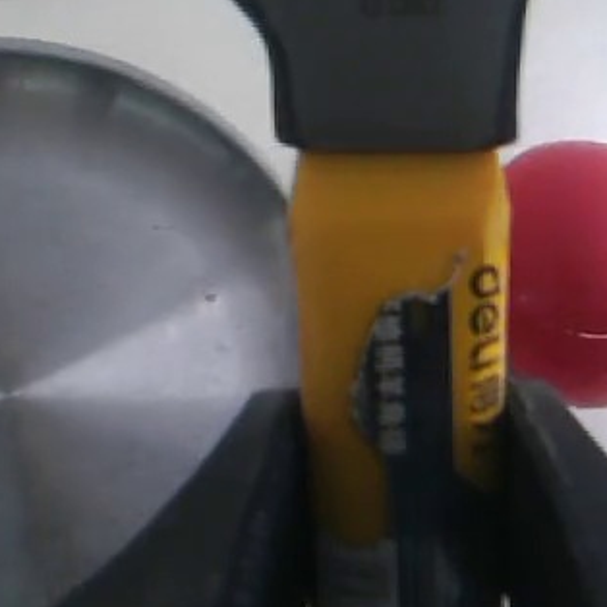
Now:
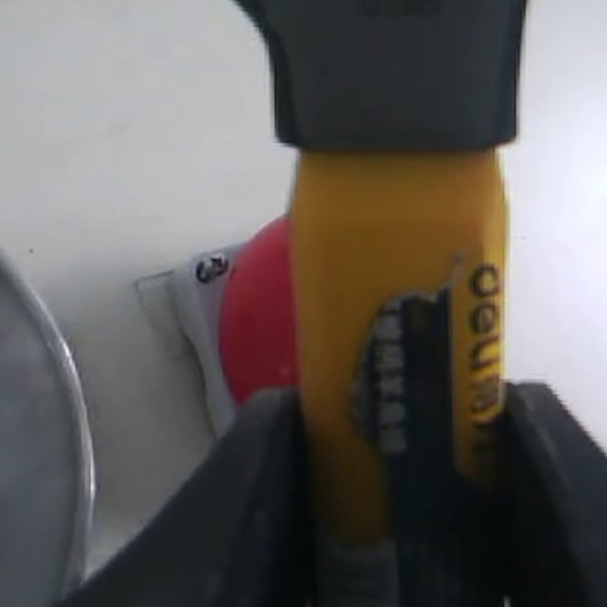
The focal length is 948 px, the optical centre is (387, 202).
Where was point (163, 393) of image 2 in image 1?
hidden
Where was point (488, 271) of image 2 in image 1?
moved
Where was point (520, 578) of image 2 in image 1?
on the gripper
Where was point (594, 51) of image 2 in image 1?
out of view
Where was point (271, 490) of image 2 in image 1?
on the gripper
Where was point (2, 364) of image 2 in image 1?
[269, 273]
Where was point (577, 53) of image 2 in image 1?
out of view
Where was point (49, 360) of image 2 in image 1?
hidden
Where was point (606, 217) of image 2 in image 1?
out of view
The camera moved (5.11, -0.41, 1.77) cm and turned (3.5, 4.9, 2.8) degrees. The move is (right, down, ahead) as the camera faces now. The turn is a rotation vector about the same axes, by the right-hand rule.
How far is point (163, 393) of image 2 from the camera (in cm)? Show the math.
Match in image 1: hidden, so can't triangulate
Depth by eye ≈ 31.9 cm
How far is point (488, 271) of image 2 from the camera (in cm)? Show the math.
Match in image 1: it moved, so can't triangulate
Depth by eye ≈ 9.6 cm
